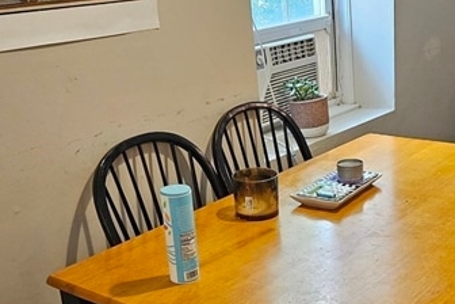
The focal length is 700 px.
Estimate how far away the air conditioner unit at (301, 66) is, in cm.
272.1
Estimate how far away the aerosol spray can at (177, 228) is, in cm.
137.1
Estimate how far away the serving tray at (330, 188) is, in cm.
179.1
